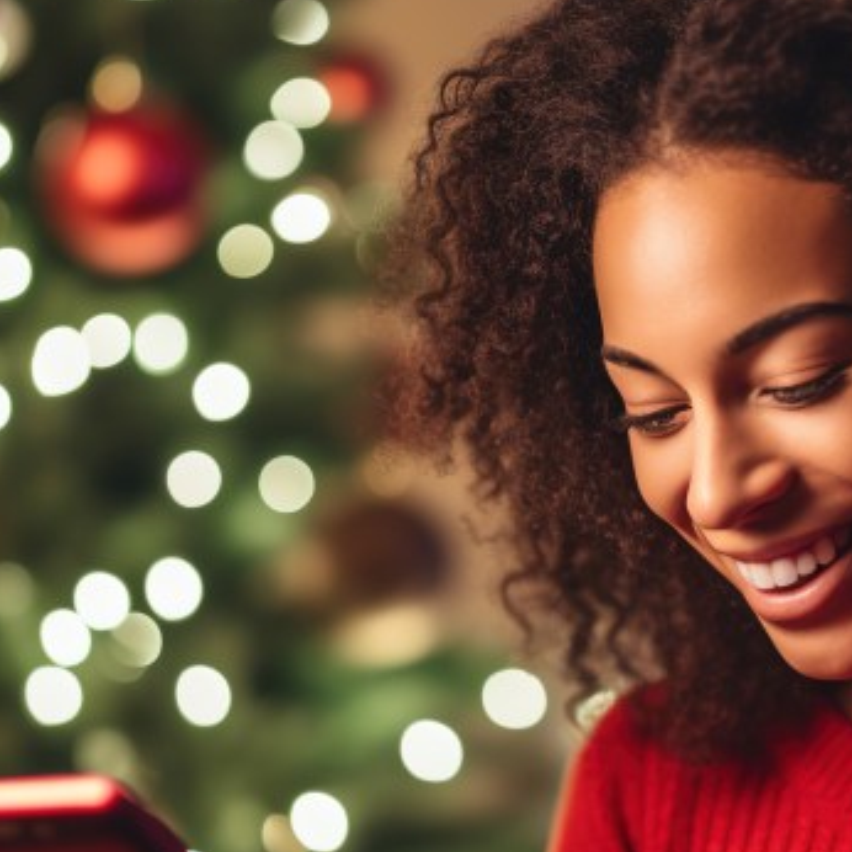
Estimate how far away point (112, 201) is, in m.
2.21
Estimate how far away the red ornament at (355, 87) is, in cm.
242.8
